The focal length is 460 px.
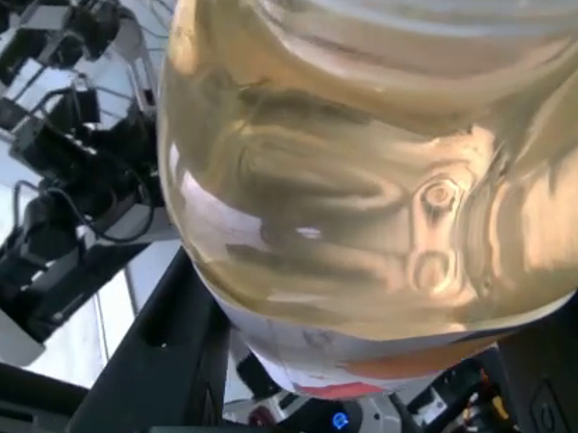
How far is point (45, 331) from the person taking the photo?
24.22 inches

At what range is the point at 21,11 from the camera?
1.216 m

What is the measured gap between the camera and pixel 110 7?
1.350m

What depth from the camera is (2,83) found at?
1287 millimetres

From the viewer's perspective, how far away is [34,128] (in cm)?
51.1

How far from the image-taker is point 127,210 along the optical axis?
1.843 ft

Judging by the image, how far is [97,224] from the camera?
22.03 inches

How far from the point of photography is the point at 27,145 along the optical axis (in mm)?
500

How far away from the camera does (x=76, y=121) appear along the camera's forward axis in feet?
1.743
